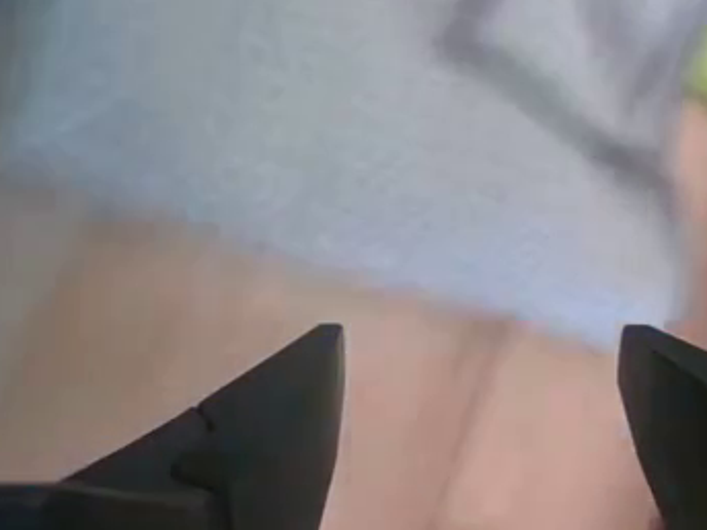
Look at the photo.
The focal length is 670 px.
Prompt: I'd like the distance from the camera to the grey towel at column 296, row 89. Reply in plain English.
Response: The estimated depth of the grey towel at column 296, row 89 from the camera is 179mm.

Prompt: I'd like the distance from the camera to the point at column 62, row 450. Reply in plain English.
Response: The estimated depth of the point at column 62, row 450 from the camera is 177mm.

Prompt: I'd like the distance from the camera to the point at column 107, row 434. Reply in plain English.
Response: The estimated depth of the point at column 107, row 434 from the camera is 180mm.

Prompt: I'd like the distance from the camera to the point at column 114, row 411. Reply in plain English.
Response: The estimated depth of the point at column 114, row 411 from the camera is 181mm.

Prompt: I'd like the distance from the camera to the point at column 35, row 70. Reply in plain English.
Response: The estimated depth of the point at column 35, row 70 from the camera is 166mm.

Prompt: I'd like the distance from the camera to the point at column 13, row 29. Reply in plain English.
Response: The estimated depth of the point at column 13, row 29 from the camera is 174mm.

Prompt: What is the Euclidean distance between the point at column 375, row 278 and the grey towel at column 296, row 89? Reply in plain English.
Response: The estimated distance from the grey towel at column 296, row 89 to the point at column 375, row 278 is 56mm.

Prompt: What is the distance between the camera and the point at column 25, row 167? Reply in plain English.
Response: From the viewpoint of this photo, the point at column 25, row 167 is 175mm away.

